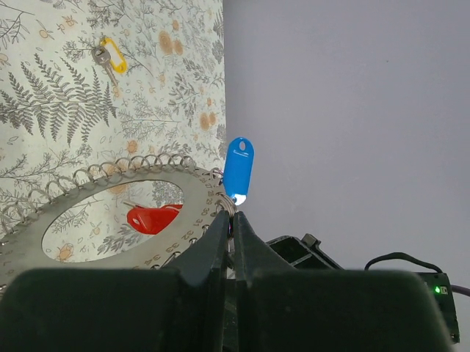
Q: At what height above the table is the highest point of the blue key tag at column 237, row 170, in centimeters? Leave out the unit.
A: 24.7
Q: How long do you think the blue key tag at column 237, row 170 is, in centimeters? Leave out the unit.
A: 4.2
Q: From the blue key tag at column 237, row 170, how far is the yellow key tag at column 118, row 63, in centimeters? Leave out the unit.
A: 31.6
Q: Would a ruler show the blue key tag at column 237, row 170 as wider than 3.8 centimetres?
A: No
